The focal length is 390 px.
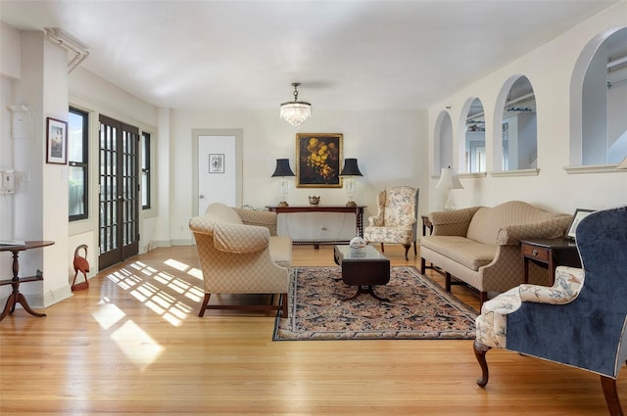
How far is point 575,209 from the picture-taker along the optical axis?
11.2 feet

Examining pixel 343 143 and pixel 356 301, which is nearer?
pixel 356 301

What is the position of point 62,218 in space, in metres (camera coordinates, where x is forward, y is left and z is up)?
(3.71, 2.40, -0.10)

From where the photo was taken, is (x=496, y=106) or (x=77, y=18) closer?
(x=77, y=18)

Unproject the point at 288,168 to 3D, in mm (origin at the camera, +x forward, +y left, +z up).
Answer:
(6879, 442, 693)

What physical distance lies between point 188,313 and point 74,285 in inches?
62.2

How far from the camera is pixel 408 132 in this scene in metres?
7.23

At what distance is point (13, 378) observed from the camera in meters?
2.18

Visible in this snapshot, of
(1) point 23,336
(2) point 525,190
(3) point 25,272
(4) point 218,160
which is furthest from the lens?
(4) point 218,160

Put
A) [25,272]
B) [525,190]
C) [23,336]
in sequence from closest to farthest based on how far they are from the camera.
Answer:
[23,336]
[25,272]
[525,190]

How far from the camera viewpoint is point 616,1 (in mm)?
2957

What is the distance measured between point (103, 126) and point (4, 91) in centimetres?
166

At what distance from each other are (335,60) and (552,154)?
240 centimetres

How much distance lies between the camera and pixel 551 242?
2863 mm

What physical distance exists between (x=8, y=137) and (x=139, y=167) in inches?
109

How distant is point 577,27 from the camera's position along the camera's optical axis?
11.1ft

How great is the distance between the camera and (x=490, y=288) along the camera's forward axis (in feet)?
10.6

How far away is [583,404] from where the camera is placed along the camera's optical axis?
1922mm

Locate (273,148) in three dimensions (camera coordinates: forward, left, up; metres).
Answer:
(7.15, 0.73, 1.10)

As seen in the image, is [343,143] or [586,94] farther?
[343,143]

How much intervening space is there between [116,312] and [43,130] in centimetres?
174

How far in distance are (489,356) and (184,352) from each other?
1958 millimetres

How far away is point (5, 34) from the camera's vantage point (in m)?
3.26
